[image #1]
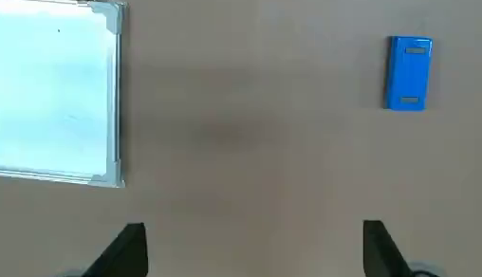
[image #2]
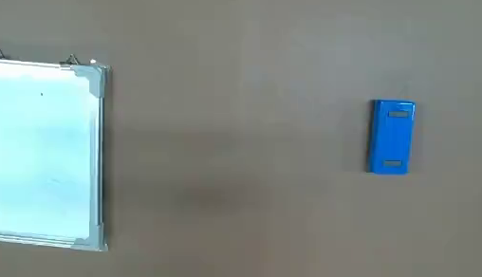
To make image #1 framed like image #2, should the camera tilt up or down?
Up
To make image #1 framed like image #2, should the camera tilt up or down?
Up
